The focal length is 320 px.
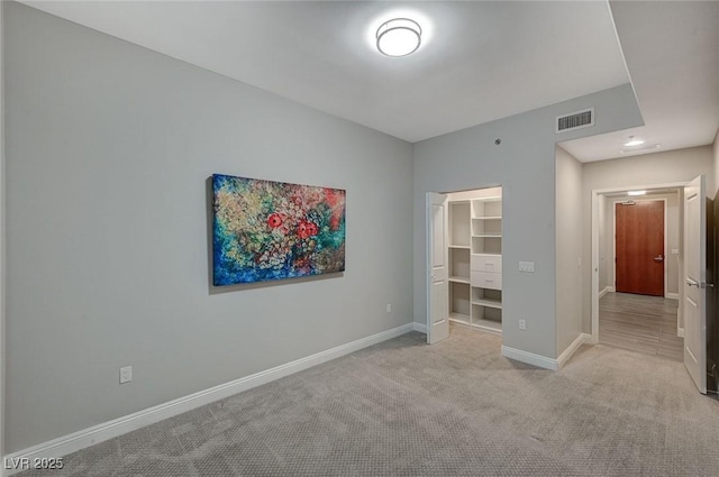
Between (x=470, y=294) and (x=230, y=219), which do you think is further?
(x=470, y=294)

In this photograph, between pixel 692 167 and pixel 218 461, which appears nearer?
pixel 218 461

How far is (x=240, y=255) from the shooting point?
287 cm

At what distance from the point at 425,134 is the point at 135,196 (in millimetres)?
3488

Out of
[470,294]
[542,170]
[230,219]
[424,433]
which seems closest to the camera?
[424,433]

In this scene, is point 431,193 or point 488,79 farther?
point 431,193

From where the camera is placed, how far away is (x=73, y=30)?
2146 millimetres

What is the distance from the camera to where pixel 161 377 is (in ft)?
8.26

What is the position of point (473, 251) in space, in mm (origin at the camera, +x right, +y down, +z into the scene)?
(1792, 212, 4996)

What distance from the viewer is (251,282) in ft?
9.69

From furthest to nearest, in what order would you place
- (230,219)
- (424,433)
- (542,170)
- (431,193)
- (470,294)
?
(470,294), (431,193), (542,170), (230,219), (424,433)

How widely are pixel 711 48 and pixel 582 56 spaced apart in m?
0.89

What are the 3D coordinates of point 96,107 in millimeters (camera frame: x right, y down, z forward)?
(-1838, -917, 2219)

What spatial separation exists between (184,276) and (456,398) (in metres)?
2.57

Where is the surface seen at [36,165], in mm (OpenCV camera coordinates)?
(-2042, -462, 2010)

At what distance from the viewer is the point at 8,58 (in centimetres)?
192

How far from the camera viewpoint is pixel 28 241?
6.53 ft

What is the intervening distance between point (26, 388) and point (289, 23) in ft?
9.42

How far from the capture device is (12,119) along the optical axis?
193cm

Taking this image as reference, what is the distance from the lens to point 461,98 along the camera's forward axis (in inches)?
127

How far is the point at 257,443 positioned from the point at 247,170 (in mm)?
2255

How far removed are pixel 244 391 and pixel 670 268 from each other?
8843 mm

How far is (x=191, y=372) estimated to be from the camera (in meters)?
2.68
